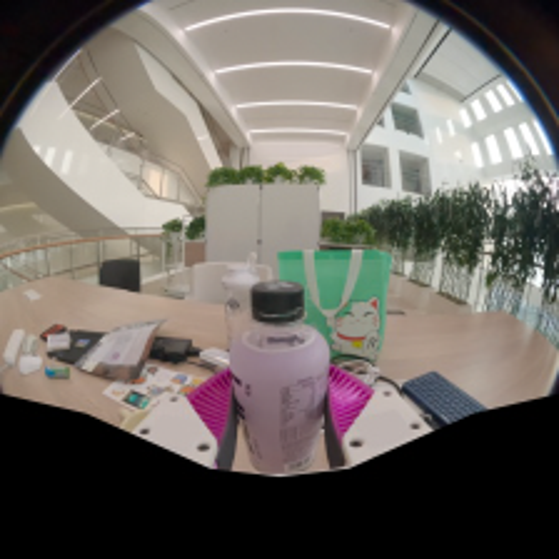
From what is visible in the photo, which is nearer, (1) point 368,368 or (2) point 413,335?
(1) point 368,368

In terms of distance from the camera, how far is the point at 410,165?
15.700ft

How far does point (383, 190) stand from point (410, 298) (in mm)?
4002

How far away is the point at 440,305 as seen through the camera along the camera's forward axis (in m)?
2.349

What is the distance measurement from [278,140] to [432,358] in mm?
8146

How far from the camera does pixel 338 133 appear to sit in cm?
614.2

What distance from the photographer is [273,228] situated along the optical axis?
110.72 inches

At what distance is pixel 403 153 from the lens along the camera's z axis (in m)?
4.841

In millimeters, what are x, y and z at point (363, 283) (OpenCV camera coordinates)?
(177, 11, 446)

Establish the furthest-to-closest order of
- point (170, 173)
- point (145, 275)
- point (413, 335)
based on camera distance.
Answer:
point (170, 173), point (145, 275), point (413, 335)

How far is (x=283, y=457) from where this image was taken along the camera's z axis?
0.105 meters

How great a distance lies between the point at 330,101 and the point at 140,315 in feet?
21.073

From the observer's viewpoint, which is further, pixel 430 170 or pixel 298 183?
pixel 430 170

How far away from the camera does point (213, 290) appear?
995 mm

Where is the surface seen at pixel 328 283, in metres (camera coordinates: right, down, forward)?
(0.103, 0.011, 0.468)

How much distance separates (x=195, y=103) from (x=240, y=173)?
3.453 meters

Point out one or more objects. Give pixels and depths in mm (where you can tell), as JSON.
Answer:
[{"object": "pale wooden table", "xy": [475, 338]}, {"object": "green bag", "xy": [335, 288], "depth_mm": 463}, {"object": "clear plastic bottle", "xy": [278, 380]}, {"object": "black screw cap", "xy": [278, 303]}]

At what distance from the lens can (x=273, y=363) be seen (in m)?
0.091
